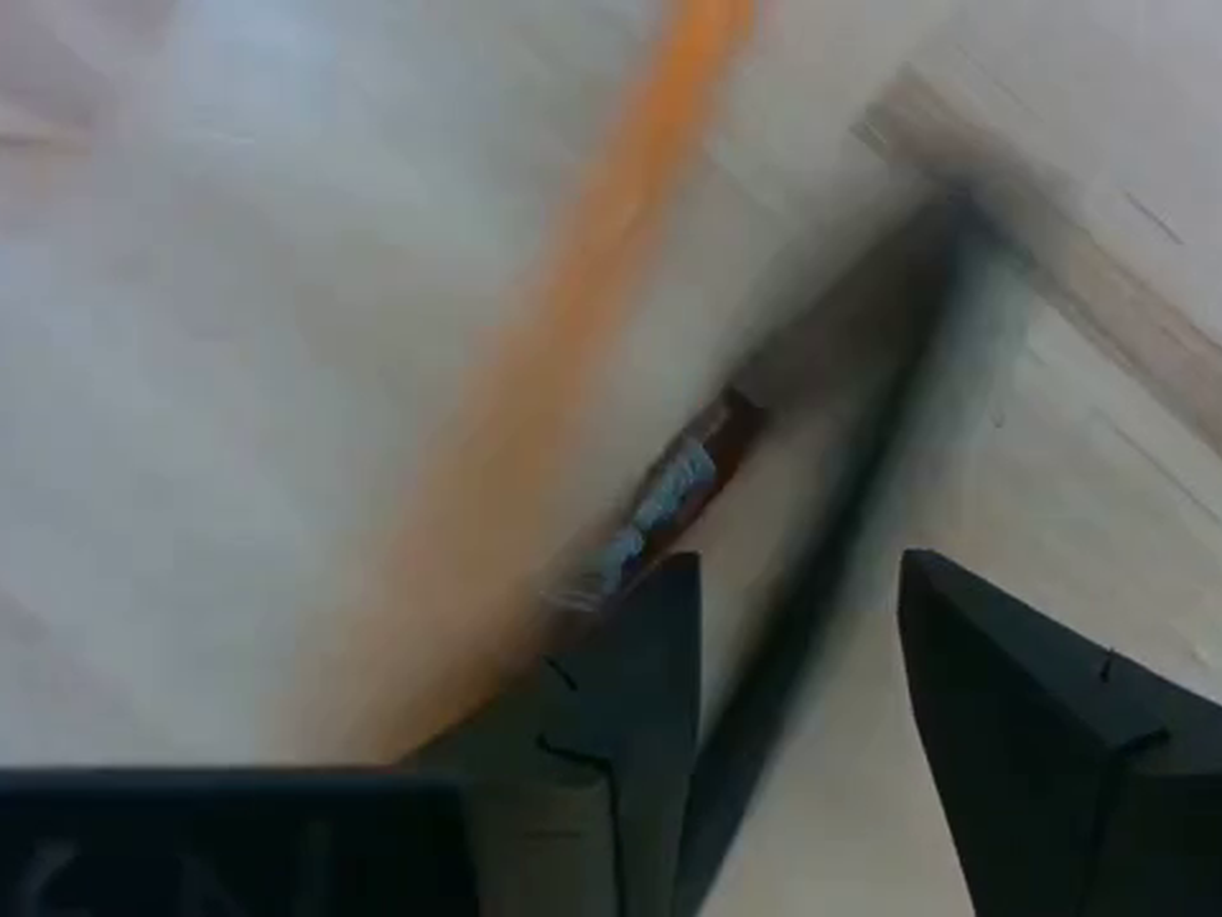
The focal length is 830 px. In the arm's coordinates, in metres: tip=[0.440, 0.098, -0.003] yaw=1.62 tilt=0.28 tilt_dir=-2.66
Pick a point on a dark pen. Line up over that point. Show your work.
Dark pen: at (818, 574)
Going straight down, the gripper lands at: (818, 591)
Offset right in the picture ≈ 0.000 m
Offset up in the picture ≈ 0.003 m
Picture right, in the arm's axes = (cos(yaw), sin(yaw)) = (cos(1.62), sin(1.62)) = (-0.049, 0.999)
Picture up, in the arm's axes = (-sin(yaw), cos(yaw)) = (-0.999, -0.049)
Move = offset right × picture right + offset up × picture up = 0.000 × (-0.049, 0.999) + 0.003 × (-0.999, -0.049) = (-0.003, 0.000) m
Target = tip + move = (0.440, 0.098) + (-0.003, 0.000) = (0.437, 0.098) m
Distance to move = √((-0.003)² + 0.000²) = 0.003 m
Lined up before the move (within 0.02 m)? 0.003 < 0.02, so yes
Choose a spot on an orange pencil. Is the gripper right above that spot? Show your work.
Orange pencil: at (566, 332)
Going straight down, the gripper lands at: (818, 591)
Offset right in the picture ≈ -0.034 m
Offset up in the picture ≈ 0.035 m
Picture right, in the arm's axes = (cos(yaw), sin(yaw)) = (cos(1.62), sin(1.62)) = (-0.049, 0.999)
Picture up, in the arm's axes = (-sin(yaw), cos(yaw)) = (-0.999, -0.049)
Move = offset right × picture right + offset up × picture up = -0.034 × (-0.049, 0.999) + 0.035 × (-0.999, -0.049) = (-0.033, -0.036) m
Target = tip + move = (0.440, 0.098) + (-0.033, -0.036) = (0.407, 0.062) m
Distance to move = √((-0.033)² + (-0.036)²) = 0.049 m
Lined up (within 0.02 m)? 0.049 ≥ 0.02, so no
